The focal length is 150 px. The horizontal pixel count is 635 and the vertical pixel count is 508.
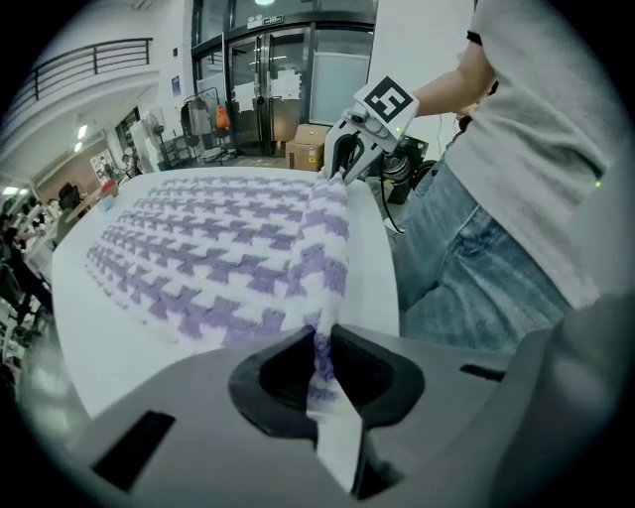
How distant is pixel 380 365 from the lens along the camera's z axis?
6.0cm

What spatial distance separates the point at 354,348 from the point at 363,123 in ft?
0.929

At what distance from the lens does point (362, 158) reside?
21.0 centimetres

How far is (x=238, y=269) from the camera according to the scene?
0.435 ft

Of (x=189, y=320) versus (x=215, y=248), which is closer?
(x=189, y=320)

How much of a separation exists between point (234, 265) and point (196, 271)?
39mm

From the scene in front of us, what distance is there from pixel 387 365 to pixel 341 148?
0.291m

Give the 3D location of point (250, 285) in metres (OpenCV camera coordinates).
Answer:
(-0.061, 0.025, 0.124)

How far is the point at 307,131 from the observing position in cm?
340.6

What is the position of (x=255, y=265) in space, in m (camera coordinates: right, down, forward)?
(-0.062, 0.009, 0.137)

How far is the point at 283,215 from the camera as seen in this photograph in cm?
19.4

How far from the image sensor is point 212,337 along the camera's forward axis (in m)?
0.090

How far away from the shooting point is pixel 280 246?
0.513 feet

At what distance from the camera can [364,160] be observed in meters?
0.211

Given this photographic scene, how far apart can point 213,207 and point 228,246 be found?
97 millimetres

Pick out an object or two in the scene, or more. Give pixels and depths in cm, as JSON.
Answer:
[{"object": "towel", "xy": [233, 263], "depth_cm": 13.6}]

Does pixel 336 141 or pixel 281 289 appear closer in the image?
pixel 281 289

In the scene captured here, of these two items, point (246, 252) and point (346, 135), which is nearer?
point (246, 252)
